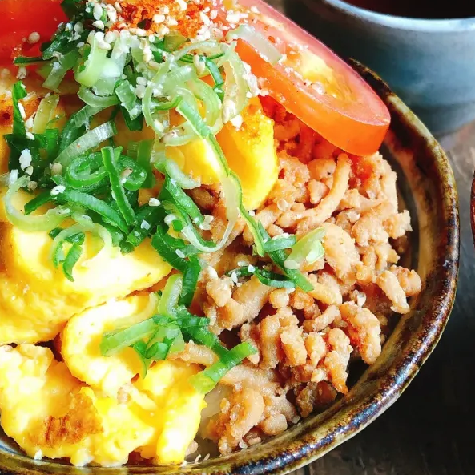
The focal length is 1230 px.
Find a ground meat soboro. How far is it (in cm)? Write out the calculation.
Location: (321, 311)
Endpoints: (244, 447), (355, 158)
Apparent span = sqrt((355 - 244)^2 + (447 - 158)^2) = 310 px
Actual span ≈ 7.1 cm
Distance from the camera = focal length * actual span / apparent span = 1230 * 7.1 / 310 = 28.2 cm
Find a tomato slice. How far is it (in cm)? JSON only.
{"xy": [306, 74], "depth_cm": 29.2}
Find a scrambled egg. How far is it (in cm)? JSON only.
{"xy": [86, 408], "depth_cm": 26.3}
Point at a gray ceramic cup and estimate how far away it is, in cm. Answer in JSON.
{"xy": [413, 44], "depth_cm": 32.2}
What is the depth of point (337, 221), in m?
0.293
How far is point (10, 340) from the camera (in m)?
0.270
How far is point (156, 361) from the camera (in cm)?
27.3
